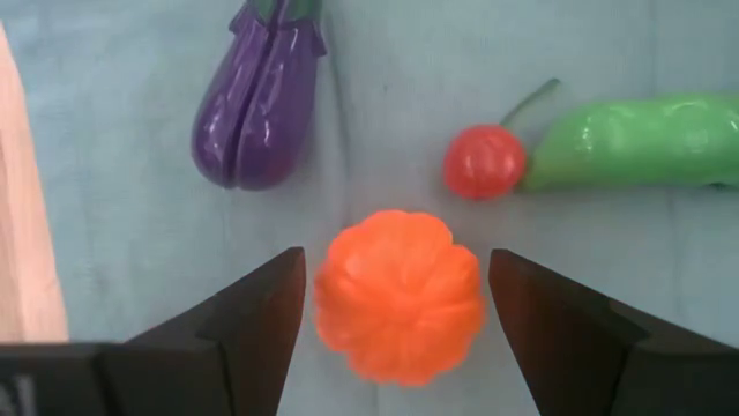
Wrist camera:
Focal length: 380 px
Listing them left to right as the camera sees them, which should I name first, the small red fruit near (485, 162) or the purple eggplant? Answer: the purple eggplant
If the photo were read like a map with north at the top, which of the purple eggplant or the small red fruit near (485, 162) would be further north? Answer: the purple eggplant
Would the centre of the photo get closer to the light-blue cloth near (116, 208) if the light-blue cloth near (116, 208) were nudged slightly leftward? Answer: no
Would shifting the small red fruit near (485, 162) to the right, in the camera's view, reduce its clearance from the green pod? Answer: yes
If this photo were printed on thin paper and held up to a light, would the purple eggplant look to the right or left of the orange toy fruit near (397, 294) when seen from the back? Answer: right
